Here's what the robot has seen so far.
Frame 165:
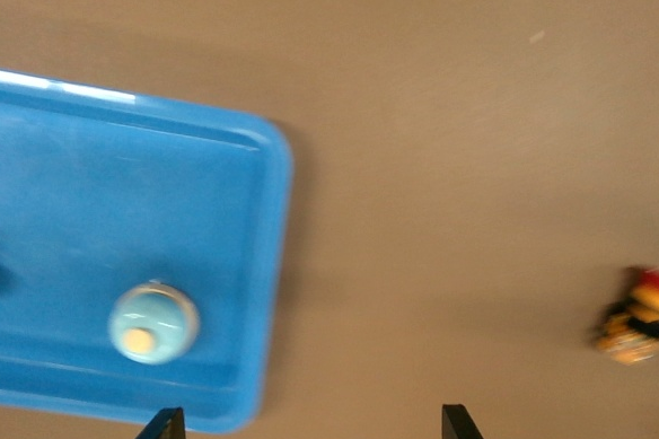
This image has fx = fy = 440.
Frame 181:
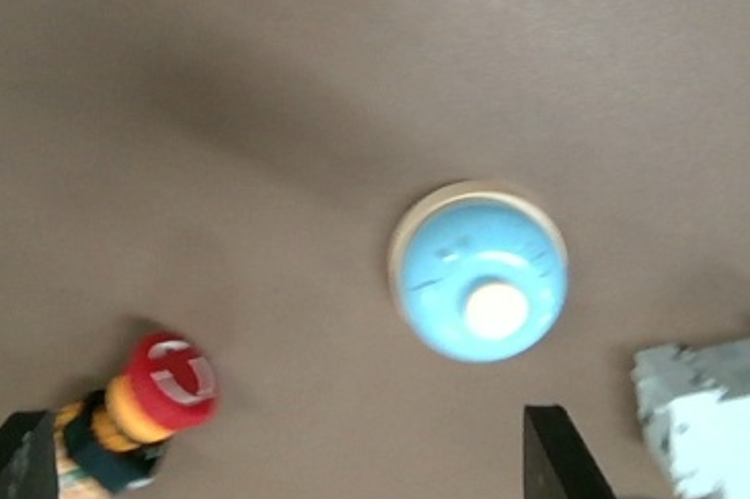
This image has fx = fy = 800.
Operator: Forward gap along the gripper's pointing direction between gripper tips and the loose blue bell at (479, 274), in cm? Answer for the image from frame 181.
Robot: 9.9 cm
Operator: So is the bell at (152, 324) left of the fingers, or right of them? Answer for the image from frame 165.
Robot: Left
